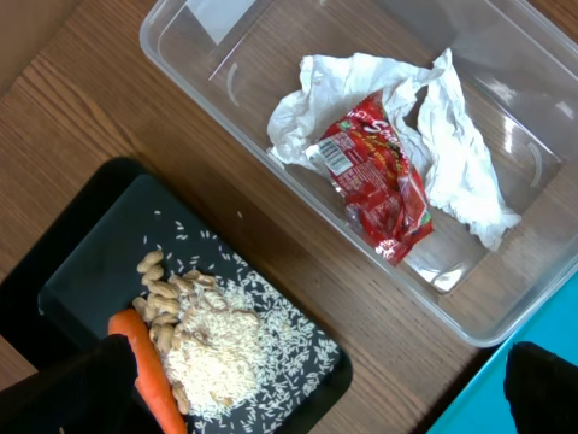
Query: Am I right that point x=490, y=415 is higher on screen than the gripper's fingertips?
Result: Nope
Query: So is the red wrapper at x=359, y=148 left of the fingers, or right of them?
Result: right
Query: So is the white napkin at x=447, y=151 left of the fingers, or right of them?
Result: right
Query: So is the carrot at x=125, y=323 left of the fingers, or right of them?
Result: left
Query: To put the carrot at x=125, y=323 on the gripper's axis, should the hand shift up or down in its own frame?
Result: down
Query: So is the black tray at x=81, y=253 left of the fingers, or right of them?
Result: left
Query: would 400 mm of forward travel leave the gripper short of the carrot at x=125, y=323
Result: Nope
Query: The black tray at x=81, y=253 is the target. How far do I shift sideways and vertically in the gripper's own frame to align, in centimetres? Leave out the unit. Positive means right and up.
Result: [-22, -11]
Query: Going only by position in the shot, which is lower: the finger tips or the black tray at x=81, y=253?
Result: The finger tips
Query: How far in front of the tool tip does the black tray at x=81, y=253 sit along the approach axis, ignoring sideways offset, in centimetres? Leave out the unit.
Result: 23
